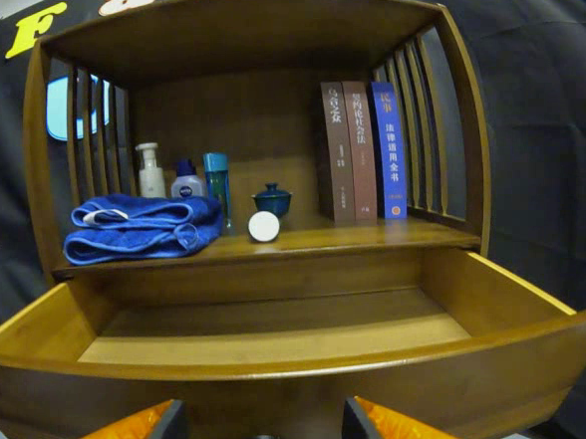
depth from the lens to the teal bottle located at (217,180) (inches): 21.6
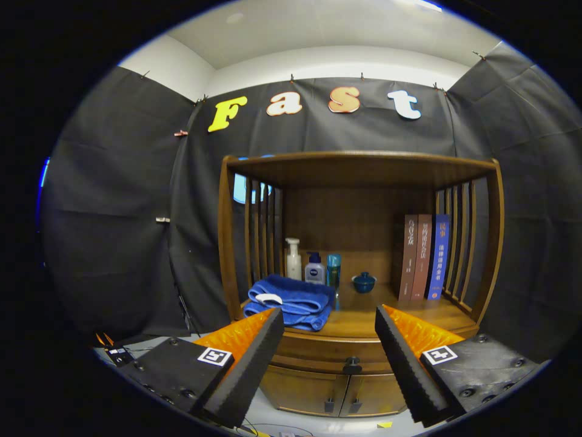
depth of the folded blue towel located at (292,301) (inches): 15.0
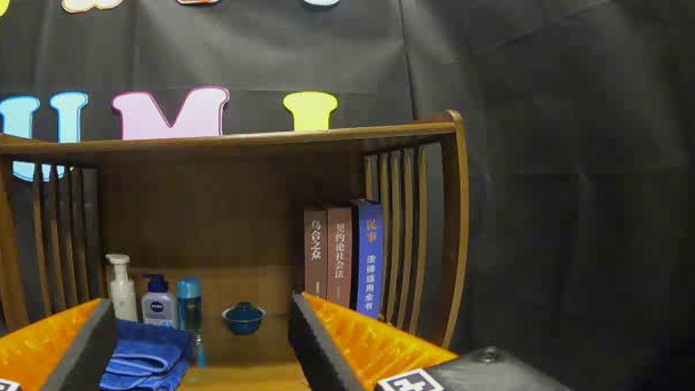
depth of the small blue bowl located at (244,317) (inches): 24.2
